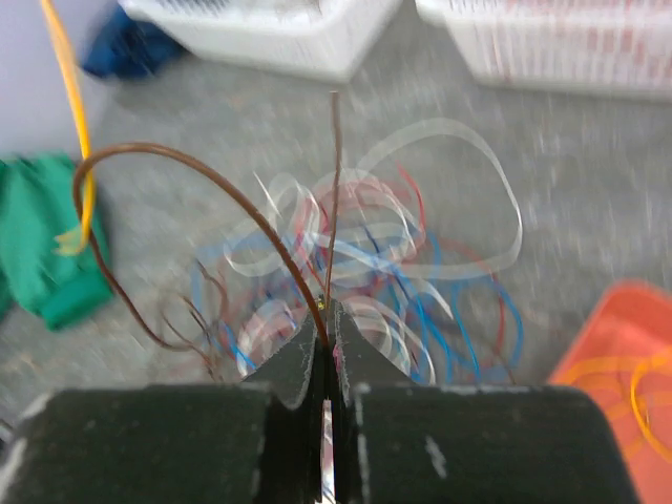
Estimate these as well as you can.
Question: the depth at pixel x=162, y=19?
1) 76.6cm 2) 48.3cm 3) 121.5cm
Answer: 2

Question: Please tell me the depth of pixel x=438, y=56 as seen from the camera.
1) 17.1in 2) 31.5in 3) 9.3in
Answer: 1

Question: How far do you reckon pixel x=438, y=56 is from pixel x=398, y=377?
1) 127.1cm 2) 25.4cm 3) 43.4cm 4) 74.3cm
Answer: 3

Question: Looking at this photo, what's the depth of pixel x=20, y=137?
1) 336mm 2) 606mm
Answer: 2

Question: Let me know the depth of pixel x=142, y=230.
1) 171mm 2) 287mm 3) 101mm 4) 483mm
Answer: 4

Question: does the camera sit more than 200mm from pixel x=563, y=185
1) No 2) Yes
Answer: 2

